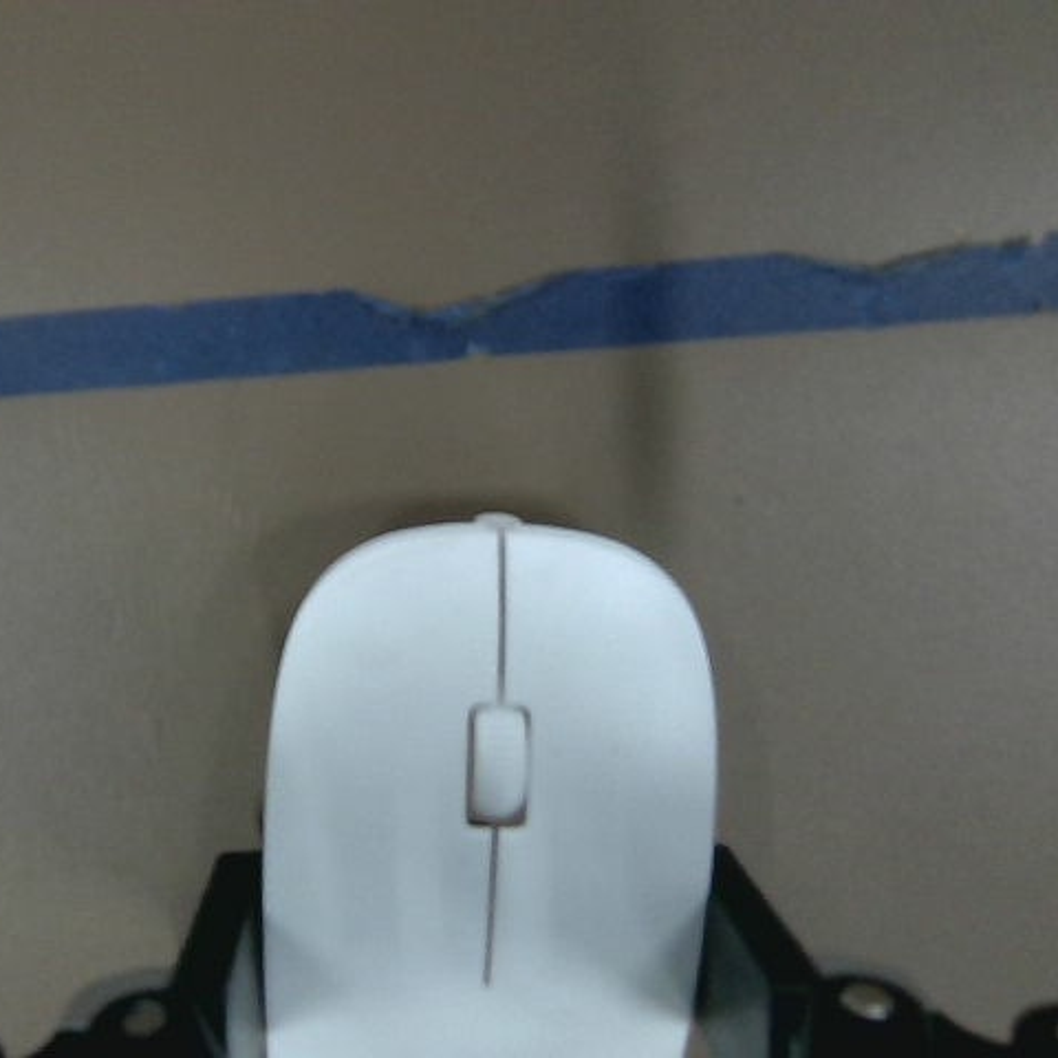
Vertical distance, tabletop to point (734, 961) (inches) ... 1.3
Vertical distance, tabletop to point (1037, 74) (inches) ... 0.0
